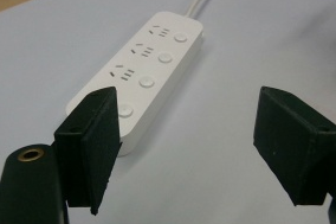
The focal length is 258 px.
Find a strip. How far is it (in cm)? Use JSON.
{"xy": [146, 72], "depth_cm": 27.2}
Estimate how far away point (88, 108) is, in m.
0.090
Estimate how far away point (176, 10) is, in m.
0.409
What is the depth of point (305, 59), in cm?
35.0
